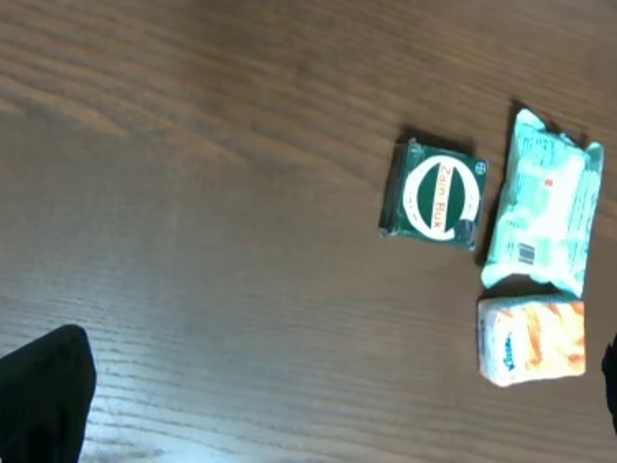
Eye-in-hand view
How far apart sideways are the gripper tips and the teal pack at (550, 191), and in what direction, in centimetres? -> right 14.4
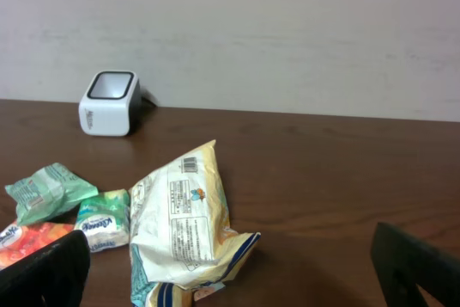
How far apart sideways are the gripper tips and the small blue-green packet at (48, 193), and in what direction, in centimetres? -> left 19.3
